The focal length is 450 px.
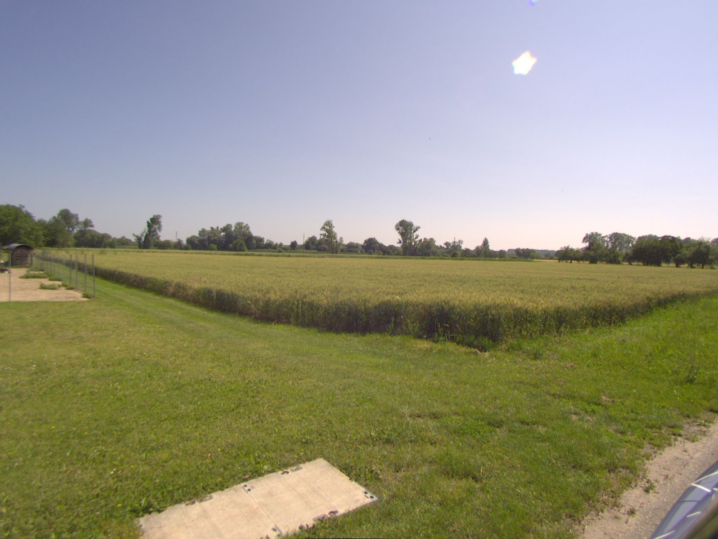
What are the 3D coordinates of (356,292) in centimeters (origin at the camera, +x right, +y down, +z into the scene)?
(-8, 59, 1220)

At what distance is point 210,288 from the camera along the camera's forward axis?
17027 millimetres

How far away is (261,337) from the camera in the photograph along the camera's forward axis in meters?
9.86

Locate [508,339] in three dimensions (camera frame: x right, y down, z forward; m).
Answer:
(2.63, 1.19, 7.94)

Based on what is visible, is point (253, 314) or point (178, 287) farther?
point (178, 287)

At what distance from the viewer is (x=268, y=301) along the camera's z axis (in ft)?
45.5

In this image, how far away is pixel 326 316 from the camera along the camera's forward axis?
11.5m

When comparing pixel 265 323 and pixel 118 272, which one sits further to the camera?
pixel 118 272

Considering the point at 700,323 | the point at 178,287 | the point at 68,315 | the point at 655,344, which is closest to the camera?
the point at 655,344

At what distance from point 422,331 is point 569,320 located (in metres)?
3.06

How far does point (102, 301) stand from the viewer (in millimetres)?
16723

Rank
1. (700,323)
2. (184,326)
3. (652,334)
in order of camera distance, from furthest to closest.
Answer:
(184,326) → (700,323) → (652,334)

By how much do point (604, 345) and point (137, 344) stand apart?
8287 mm

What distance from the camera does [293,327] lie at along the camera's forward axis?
38.5 ft

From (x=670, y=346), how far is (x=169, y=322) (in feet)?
36.9

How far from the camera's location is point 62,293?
67.5ft

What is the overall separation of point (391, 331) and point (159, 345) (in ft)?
15.0

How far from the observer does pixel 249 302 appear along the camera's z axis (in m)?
13.7

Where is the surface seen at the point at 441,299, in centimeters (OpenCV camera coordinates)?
(167, 59, 903)

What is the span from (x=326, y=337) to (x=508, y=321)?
388 cm

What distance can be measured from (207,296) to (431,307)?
10.9 m

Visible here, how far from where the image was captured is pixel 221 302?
1622 centimetres

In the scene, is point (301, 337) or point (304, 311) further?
point (304, 311)
